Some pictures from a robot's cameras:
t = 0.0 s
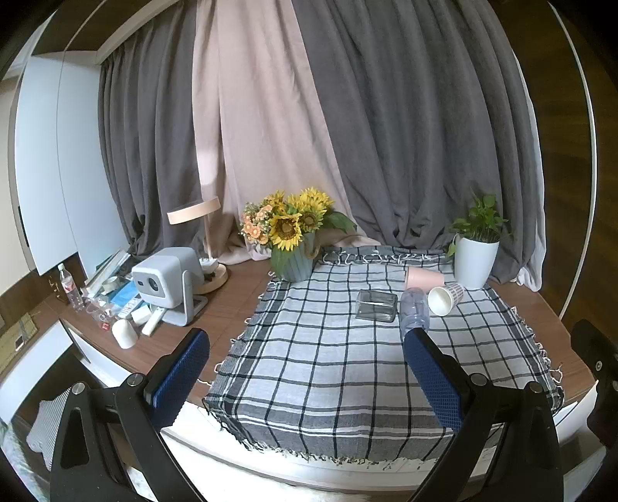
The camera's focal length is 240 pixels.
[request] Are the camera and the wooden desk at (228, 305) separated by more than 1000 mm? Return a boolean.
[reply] false
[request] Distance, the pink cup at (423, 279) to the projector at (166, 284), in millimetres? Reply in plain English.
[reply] Somewhere around 650 mm.
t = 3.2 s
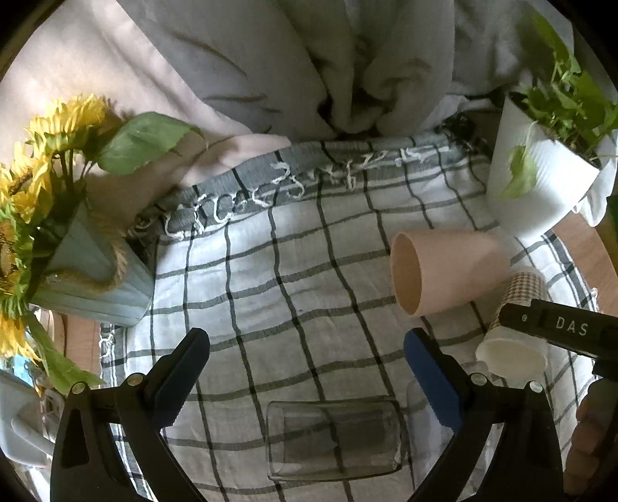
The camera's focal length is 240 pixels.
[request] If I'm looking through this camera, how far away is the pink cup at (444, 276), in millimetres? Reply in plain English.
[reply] Roughly 154 mm from the viewpoint.
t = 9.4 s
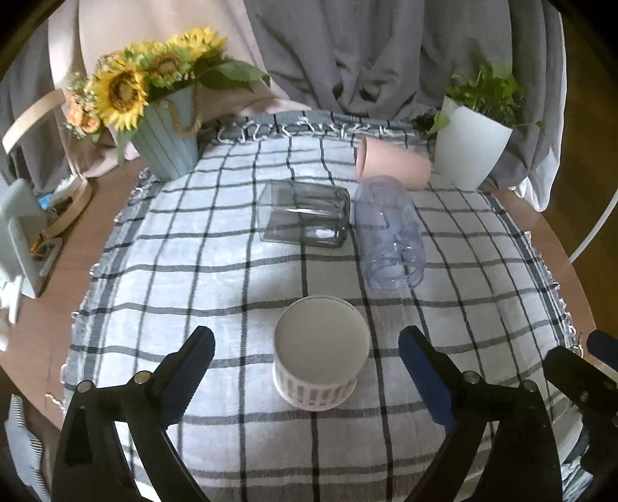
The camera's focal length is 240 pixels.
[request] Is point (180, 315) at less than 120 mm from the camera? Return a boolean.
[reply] false
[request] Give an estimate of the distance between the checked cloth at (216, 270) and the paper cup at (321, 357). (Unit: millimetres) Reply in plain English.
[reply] approx 178 mm
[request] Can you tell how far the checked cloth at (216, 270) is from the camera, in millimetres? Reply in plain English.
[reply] The checked cloth at (216, 270) sits about 249 mm away.
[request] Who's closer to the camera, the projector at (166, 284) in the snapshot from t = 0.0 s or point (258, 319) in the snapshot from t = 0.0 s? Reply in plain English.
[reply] The projector at (166, 284) in the snapshot from t = 0.0 s sits closer.
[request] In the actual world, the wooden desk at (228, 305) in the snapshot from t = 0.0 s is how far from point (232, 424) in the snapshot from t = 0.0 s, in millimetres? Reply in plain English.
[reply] Around 355 mm.
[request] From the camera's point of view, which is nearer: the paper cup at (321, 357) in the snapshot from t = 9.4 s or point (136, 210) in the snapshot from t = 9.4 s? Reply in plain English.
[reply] The paper cup at (321, 357) in the snapshot from t = 9.4 s, I think.
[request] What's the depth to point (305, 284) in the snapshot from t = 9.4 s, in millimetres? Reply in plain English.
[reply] Its depth is about 241 mm.
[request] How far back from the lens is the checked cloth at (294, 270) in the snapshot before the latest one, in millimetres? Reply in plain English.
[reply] Close to 248 mm.
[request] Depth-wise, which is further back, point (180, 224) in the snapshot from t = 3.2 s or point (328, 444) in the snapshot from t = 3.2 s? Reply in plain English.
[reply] Point (180, 224) in the snapshot from t = 3.2 s is farther.
